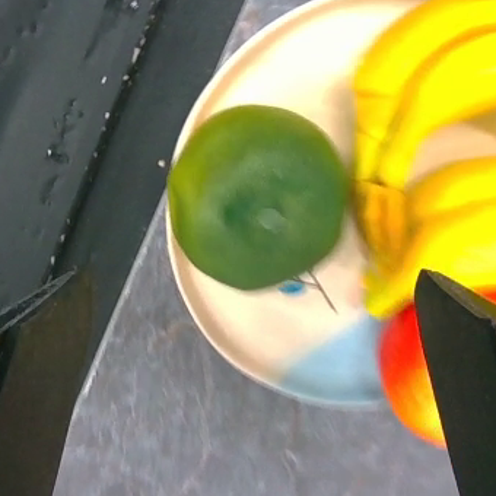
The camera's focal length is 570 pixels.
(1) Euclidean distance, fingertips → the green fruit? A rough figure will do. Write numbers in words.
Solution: Sixty-four millimetres
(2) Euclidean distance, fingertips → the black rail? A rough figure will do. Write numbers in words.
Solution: One hundred fifty-five millimetres
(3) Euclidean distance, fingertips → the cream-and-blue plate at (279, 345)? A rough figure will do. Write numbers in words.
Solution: One hundred forty-seven millimetres
